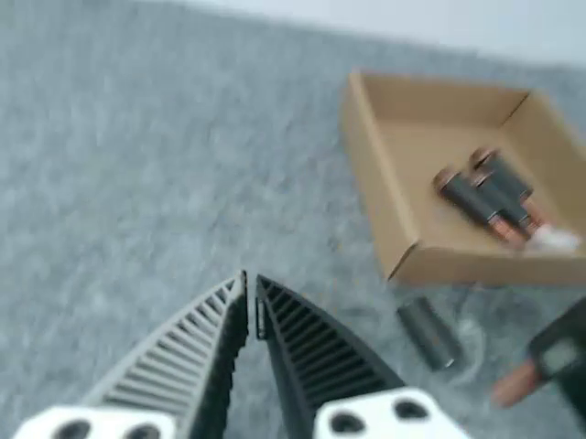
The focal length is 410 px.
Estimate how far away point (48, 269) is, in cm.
19.4
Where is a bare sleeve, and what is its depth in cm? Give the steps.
Pixel: (429, 334)
Edge pixels: (415, 346), (447, 324)
Apparent size = sqrt((447 - 415)^2 + (346 - 324)^2) = 39 px
Actual size ≈ 1.9 cm
Distance from the camera = focal length * actual size / apparent size = 410 * 1.9 / 39 = 20.0 cm
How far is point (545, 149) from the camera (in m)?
0.295
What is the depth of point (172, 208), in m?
0.221
